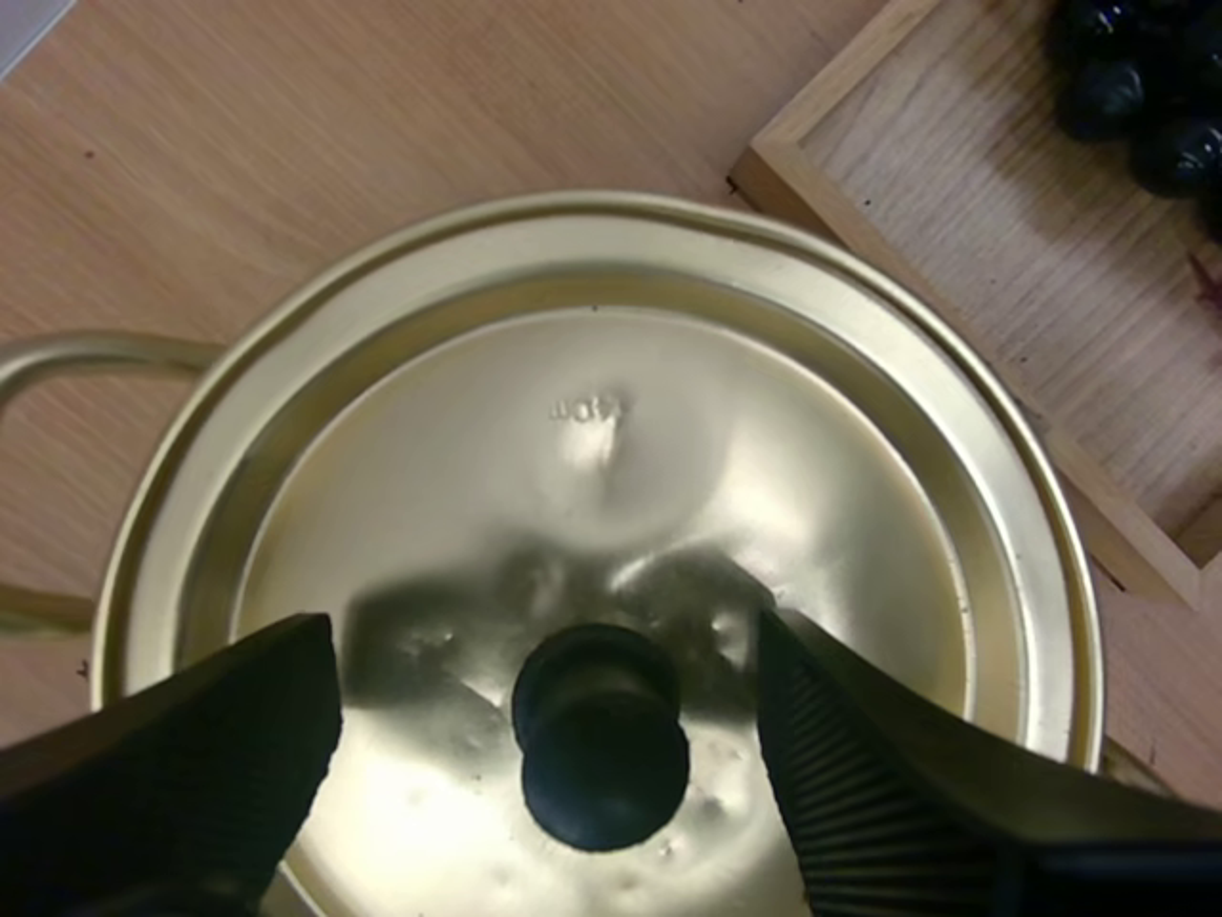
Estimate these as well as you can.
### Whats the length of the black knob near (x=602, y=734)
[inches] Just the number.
1.4

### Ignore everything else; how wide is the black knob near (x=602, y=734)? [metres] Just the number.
0.022

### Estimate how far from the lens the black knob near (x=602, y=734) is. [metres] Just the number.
0.098

